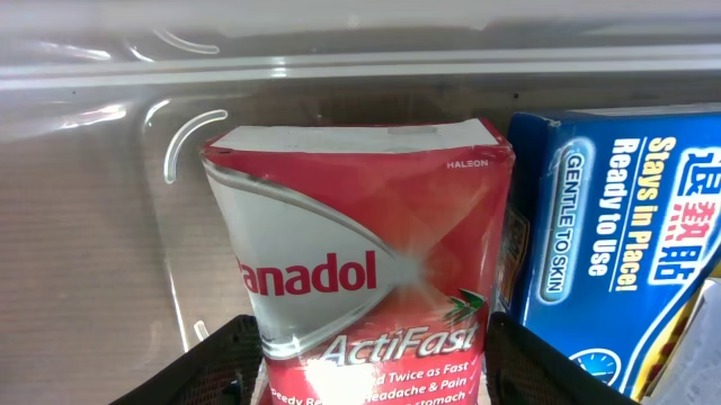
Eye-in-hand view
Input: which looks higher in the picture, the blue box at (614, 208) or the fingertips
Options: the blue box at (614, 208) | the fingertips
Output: the blue box at (614, 208)
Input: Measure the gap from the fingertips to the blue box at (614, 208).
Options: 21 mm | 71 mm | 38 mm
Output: 71 mm
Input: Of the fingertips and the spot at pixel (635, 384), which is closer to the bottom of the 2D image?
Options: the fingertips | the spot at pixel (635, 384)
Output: the spot at pixel (635, 384)
